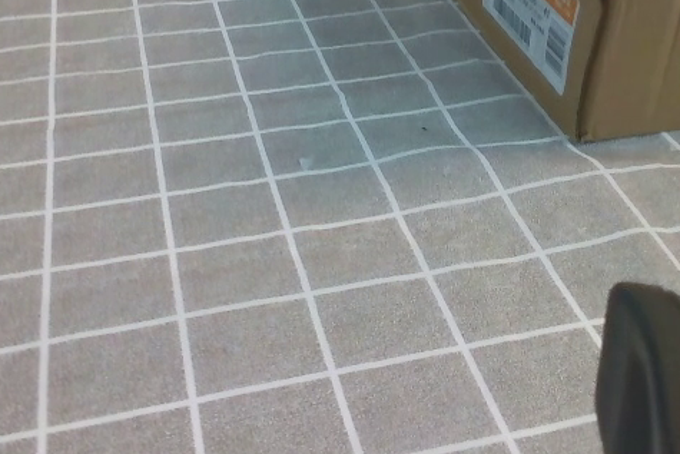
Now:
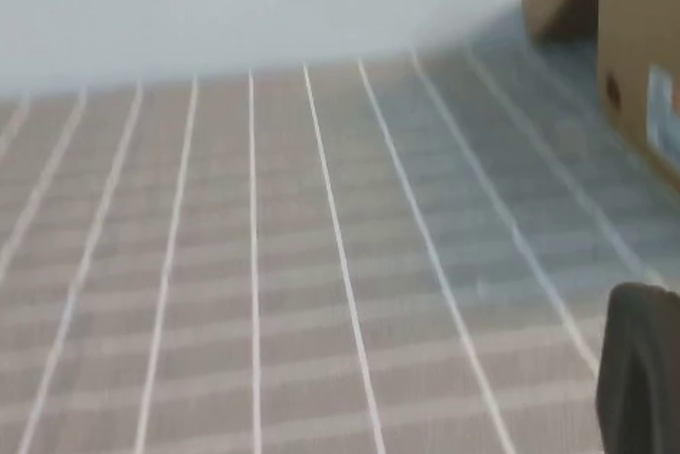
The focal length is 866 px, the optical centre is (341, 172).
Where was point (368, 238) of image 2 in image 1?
[183, 106]
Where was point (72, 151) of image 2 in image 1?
out of view
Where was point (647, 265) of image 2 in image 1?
[475, 138]
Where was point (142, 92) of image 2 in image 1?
out of view
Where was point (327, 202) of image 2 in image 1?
[138, 64]
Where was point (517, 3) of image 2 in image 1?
out of view
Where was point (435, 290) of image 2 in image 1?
[255, 167]
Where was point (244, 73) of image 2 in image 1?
out of view
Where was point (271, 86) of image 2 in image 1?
out of view
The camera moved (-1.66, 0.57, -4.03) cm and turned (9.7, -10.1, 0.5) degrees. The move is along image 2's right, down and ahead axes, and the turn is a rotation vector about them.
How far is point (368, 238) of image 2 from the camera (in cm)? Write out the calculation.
Same point in image 1: (183, 106)
Lens distortion: small
Without the rotation = (183, 106) rotated by (-9.7, 10.1, -0.5) degrees = (338, 254)
Parallax in x = 338 − 368 = -30 px
Pixels from centre = 338 − 341 = -3 px
Depth = (focal length × move right − pixels from centre × move ahead) ÷ parallax = (866 × (-1.66) − (-3) × (-4.03)) ÷ (-30) = (-1437.56 − 12.09) ÷ (-30) = -1449.65 ÷ (-30) = 48.3 cm
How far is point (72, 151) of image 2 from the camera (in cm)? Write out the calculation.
Same point in image 1: out of view, so can't triangulate
Depth by eye ≈ 65.1 cm
